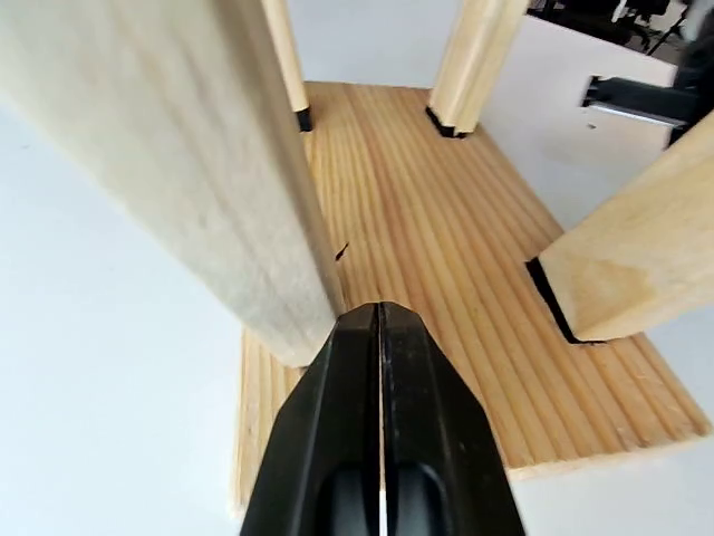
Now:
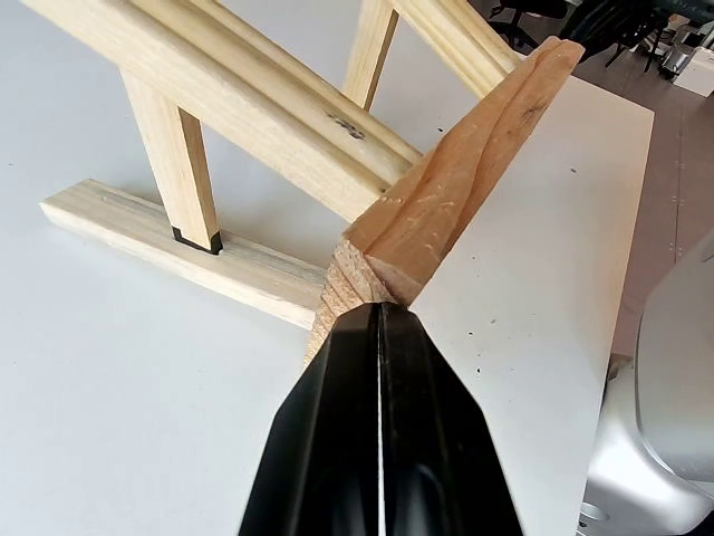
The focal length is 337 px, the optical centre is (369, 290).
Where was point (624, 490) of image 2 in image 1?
out of view
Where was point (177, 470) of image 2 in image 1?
out of view
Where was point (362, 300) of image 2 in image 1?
moved
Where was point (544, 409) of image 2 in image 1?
out of view
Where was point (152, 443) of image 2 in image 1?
out of view
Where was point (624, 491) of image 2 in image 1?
out of view
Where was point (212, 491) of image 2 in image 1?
out of view
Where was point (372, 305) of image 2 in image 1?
on the gripper
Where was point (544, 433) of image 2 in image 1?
out of view
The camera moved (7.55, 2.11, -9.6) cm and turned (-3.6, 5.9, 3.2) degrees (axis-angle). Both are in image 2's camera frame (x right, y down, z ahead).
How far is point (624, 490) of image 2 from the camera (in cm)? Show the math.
Match in image 1: out of view, so can't triangulate
Depth by eye ≈ 20.4 cm
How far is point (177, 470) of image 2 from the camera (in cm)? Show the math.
Match in image 1: out of view, so can't triangulate
Depth by eye ≈ 16.3 cm
